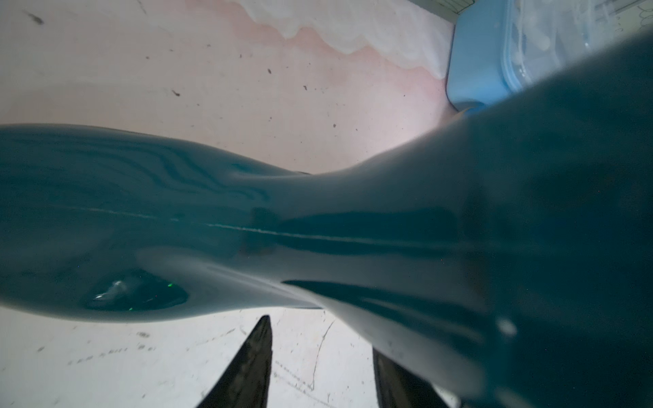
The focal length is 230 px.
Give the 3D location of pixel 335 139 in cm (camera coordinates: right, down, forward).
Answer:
(1.2, -4.8, 20.2)

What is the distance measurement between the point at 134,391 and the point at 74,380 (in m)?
0.027

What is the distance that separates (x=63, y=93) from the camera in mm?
116

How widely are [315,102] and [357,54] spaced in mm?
73

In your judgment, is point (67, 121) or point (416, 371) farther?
point (67, 121)

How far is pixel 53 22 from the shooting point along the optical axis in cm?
11.6

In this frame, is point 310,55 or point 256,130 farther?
point 310,55

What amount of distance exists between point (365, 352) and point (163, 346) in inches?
6.23

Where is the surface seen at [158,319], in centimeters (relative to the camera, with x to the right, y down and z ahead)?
(-9.3, 6.5, 13.0)

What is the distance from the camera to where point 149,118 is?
0.438 feet

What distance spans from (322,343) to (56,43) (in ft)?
0.779

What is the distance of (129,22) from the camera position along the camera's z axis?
0.432ft

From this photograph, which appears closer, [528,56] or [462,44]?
[528,56]

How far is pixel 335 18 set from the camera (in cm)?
20.9

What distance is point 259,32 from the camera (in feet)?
0.564

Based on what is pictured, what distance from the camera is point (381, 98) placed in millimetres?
233

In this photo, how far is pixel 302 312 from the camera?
176 mm
